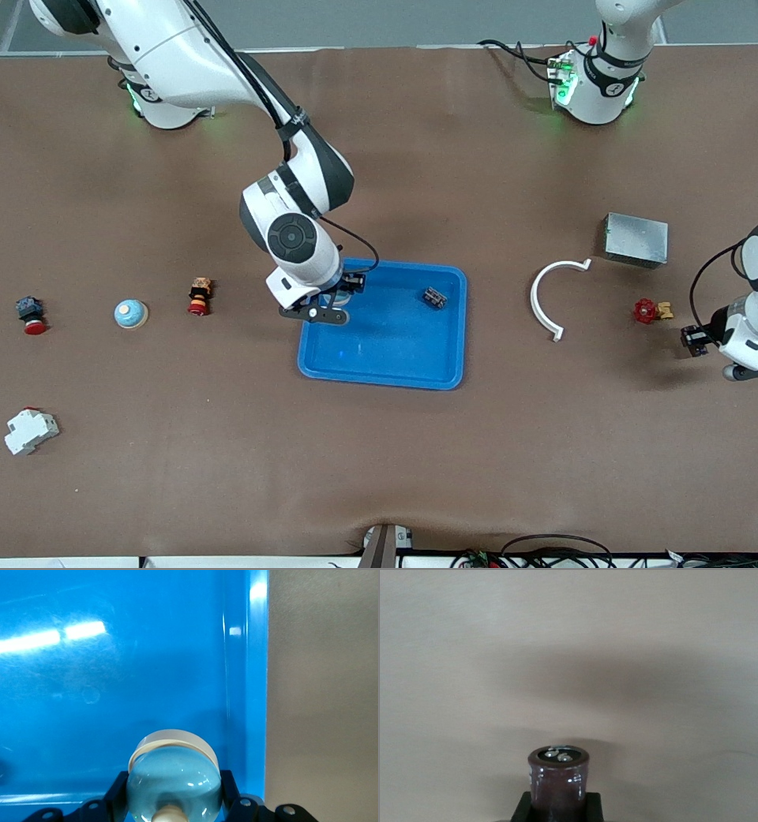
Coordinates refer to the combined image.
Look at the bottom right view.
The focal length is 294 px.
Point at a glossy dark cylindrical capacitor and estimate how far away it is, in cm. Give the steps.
Pixel: (558, 814)
Edges: (534, 813), (583, 813)
Size in pixels = 583 - 534 = 49 px
Real size ≈ 2.4 cm
Depth = focal length · real size / size in pixels = 294 · 2.4 / 49 = 14.4 cm
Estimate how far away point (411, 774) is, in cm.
18.4
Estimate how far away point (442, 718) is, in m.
0.176
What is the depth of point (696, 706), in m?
0.171
